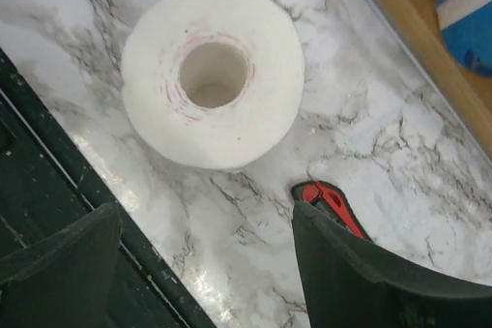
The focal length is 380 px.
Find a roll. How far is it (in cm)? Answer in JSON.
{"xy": [213, 73], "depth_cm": 25.1}
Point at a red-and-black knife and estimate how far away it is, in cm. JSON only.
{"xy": [333, 208], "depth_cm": 32.1}
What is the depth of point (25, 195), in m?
0.333
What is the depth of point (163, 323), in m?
0.336
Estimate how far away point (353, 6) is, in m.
0.340
